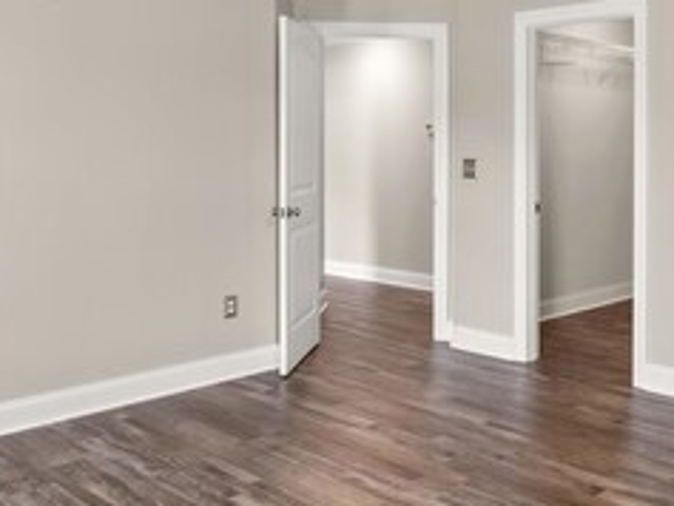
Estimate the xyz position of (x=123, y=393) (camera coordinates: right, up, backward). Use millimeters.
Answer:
(-1009, -677, -4596)

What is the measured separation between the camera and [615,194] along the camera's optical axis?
261 inches

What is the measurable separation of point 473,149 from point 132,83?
2.01 metres

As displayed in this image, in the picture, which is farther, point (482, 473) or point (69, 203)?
point (69, 203)

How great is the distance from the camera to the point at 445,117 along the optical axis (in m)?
5.24

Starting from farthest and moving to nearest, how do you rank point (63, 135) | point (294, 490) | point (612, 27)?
point (612, 27), point (63, 135), point (294, 490)

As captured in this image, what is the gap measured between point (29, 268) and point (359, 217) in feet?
13.6

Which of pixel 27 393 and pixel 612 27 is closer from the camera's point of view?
pixel 27 393

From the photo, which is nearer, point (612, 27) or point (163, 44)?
point (163, 44)

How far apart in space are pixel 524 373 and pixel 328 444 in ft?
4.72

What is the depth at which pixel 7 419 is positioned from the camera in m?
4.28

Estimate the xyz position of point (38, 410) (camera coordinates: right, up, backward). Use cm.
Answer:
(-132, -70, -435)

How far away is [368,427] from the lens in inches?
157

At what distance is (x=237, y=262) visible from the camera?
494cm

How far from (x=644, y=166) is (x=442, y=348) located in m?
1.87

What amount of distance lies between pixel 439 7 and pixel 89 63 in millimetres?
2133

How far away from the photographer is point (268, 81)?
4895 millimetres

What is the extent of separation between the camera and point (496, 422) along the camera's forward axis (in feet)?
13.0

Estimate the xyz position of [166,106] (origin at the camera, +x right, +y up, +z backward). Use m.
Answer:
(-0.86, 0.80, -4.60)

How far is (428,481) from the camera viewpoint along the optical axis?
3355mm

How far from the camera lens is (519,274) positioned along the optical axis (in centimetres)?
495

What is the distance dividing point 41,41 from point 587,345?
3.62 m

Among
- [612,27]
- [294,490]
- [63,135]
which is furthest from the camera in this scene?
[612,27]
